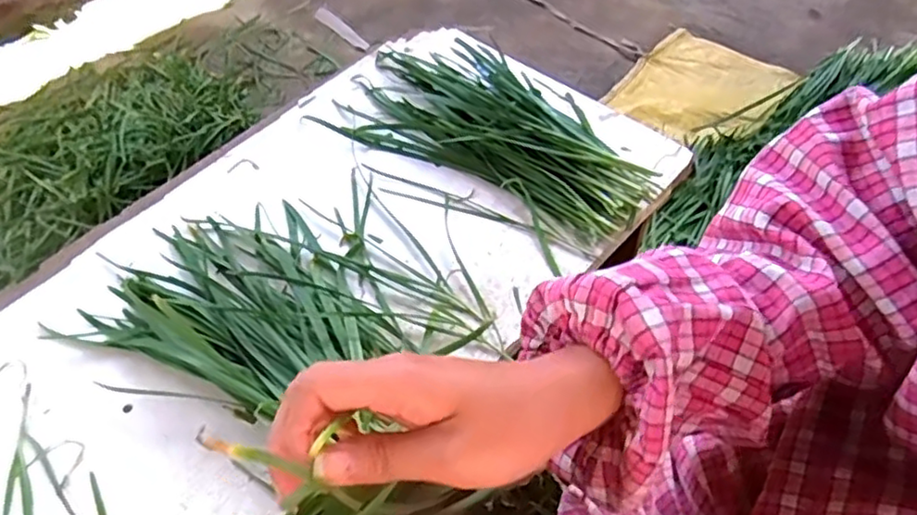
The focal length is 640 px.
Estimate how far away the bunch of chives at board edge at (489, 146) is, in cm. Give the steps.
Opposite edges: (376, 54), (657, 191)
Physical span ≈ 32.8 cm
Apparent span = √((657 − 376)² + (191 − 54)²) = 313 px
Distance = focal length × physical span ÷ apparent span = 640 × 32.8 ÷ 313 = 67.1 cm
